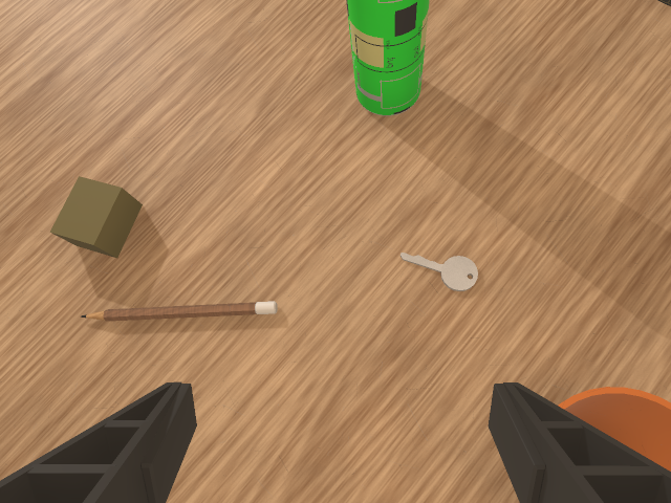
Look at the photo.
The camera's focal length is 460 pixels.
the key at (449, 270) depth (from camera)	32.8 centimeters
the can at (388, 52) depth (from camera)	30.8 centimeters
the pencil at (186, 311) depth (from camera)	33.5 centimeters
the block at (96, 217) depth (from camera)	34.2 centimeters
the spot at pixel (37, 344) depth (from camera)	34.9 centimeters
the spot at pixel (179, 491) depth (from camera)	30.5 centimeters
